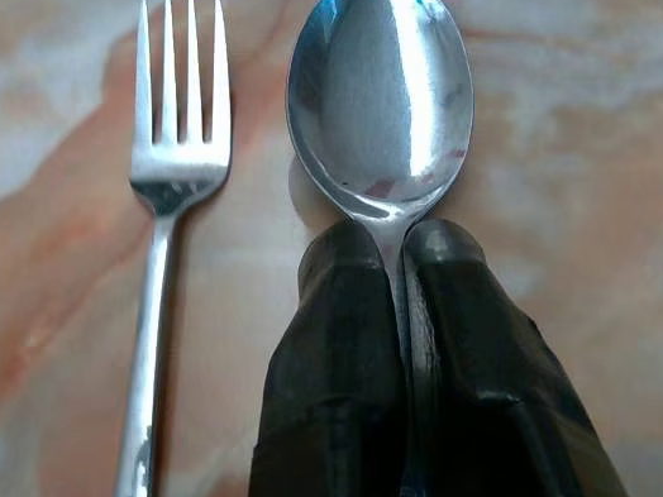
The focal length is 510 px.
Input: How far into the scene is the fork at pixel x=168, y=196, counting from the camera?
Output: 113 millimetres.
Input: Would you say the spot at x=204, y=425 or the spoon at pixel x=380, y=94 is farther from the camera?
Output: The spoon at pixel x=380, y=94.
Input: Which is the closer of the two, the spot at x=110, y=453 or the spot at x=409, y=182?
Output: The spot at x=110, y=453.
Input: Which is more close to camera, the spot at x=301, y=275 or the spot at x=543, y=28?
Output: The spot at x=301, y=275.
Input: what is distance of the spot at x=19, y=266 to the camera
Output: 108 millimetres.
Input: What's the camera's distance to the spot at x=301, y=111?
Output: 121 millimetres.
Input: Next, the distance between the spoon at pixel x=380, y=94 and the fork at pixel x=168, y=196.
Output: 53 millimetres.
